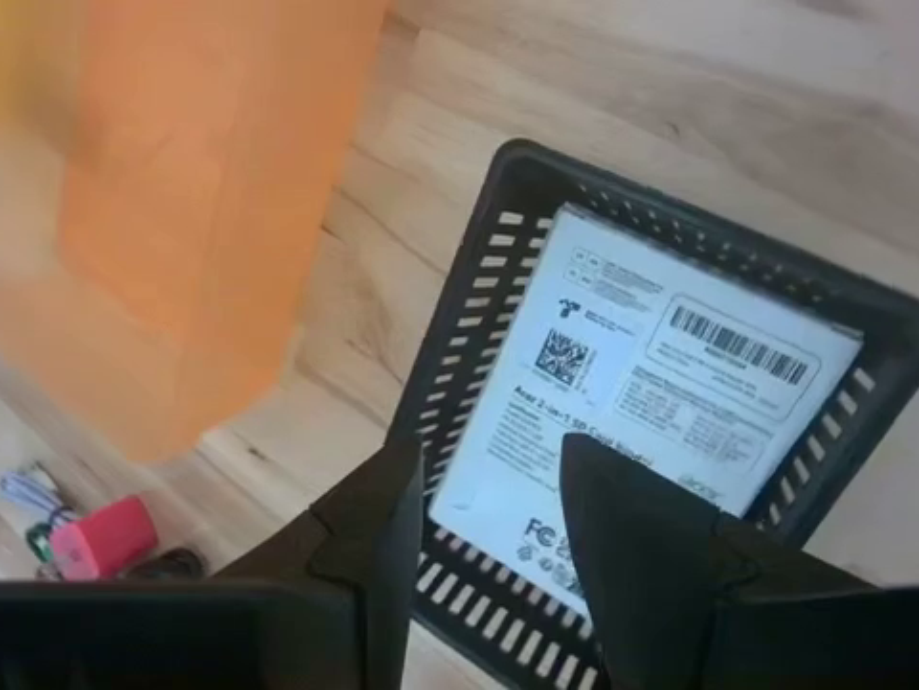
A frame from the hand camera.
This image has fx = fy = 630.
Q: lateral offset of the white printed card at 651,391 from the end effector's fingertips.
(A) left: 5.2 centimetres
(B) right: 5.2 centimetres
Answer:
(B) right: 5.2 centimetres
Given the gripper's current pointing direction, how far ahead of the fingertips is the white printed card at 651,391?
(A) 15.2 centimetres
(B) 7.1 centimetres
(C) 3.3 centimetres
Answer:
(B) 7.1 centimetres
